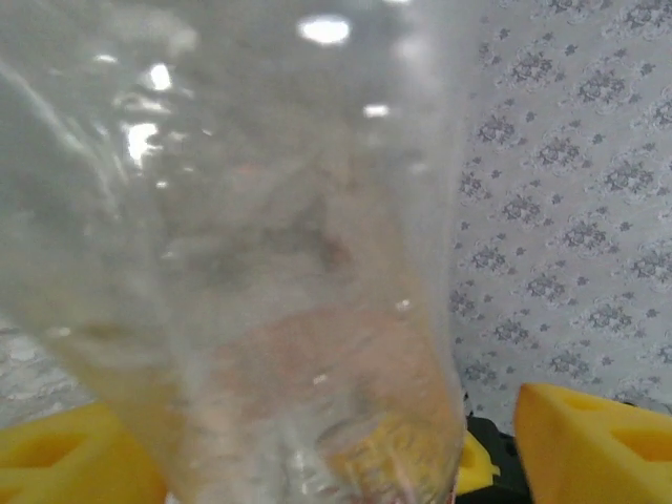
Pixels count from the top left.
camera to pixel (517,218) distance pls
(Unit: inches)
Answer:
About 22.7 inches
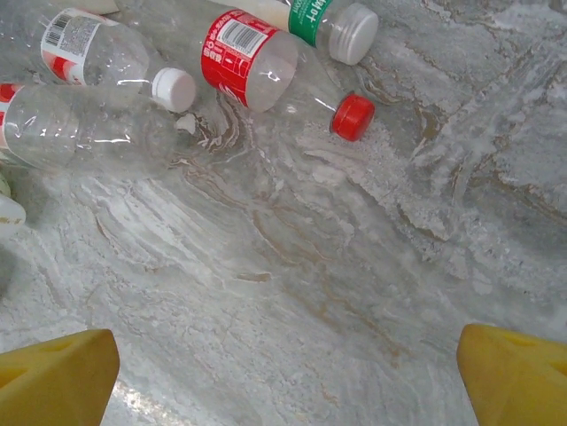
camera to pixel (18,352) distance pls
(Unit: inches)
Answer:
About 3.0 inches
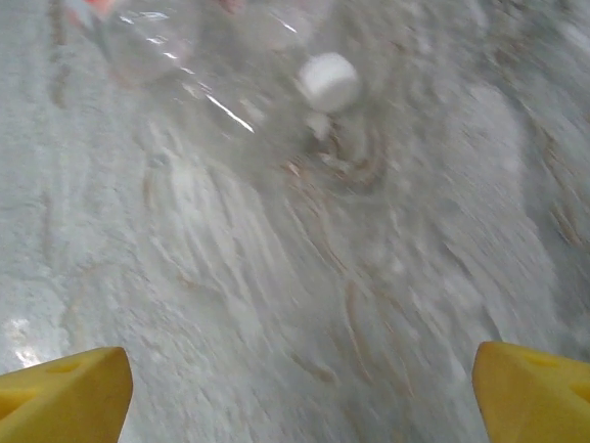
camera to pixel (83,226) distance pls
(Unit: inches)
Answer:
About 8.8 inches
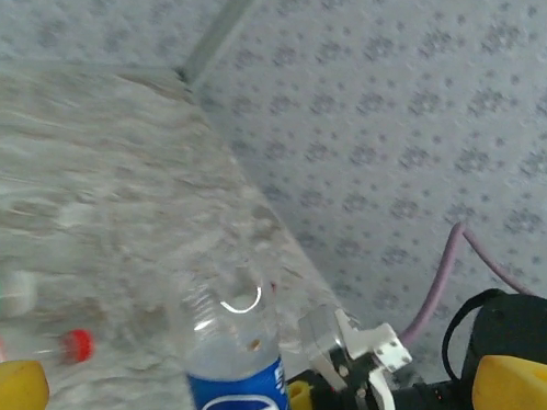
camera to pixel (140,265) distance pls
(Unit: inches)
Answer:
About 20.3 inches
